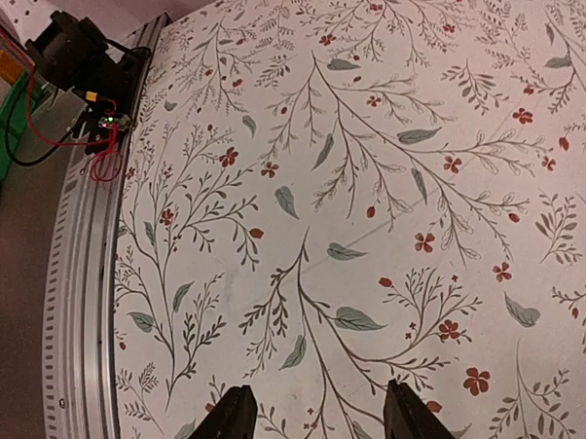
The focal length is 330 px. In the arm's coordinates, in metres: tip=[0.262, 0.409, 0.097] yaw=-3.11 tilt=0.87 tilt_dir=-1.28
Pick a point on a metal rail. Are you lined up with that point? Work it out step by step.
Metal rail: at (83, 437)
Where the gripper would land if lowered vertically: (367, 378)
Gap right in the picture ≈ -0.261 m
Gap up in the picture ≈ -0.080 m
Picture right, in the arm's axes = (cos(yaw), sin(yaw)) = (cos(-3.11), sin(-3.11)) = (-1.000, -0.032)
Picture up, in the arm's axes = (-sin(yaw), cos(yaw)) = (0.032, -1.000)
Move = gap right · picture right + gap up · picture up = -0.261 · (-1.000, -0.032) + (-0.080) · (0.032, -1.000) = (0.258, 0.088) m
Target = tip + move = (0.262, 0.409) + (0.258, 0.088) = (0.520, 0.497) m
Length of the move = √(0.258² + 0.088²) = 0.273 m
Lined up (within 0.02 m)? 0.273 ≥ 0.02, so no
